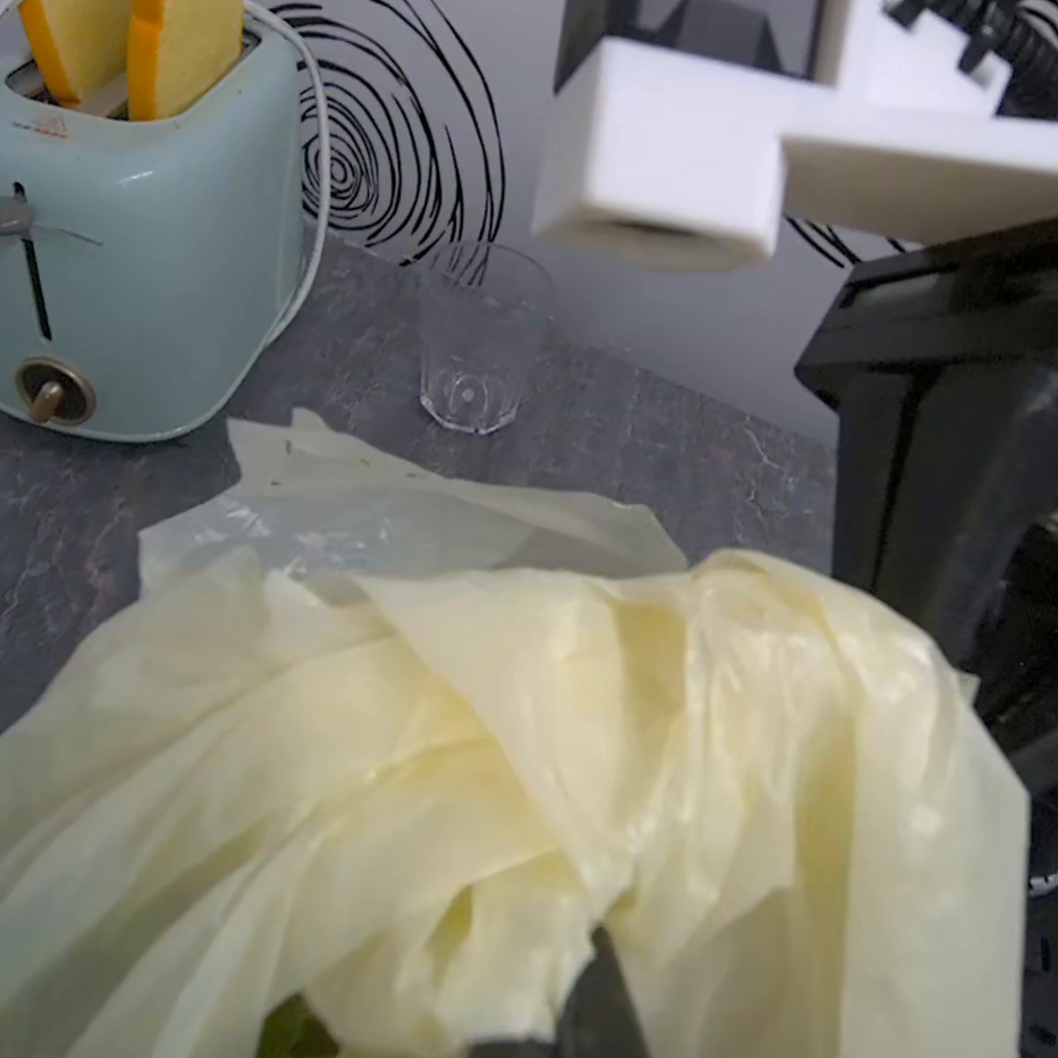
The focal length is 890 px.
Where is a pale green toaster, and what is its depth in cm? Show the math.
Pixel: (123, 233)
Edge pixels: (109, 118), (141, 439)
Apparent size = √((141 - 109)² + (439 - 118)²) = 323 px
True size ≈ 15.5 cm
Distance = focal length × true size / apparent size = 890 × 15.5 / 323 = 42.7 cm
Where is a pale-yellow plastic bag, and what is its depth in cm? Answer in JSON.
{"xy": [792, 773], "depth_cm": 9.5}
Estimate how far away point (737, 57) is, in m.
0.114
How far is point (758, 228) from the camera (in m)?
0.116
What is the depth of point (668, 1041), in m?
0.092
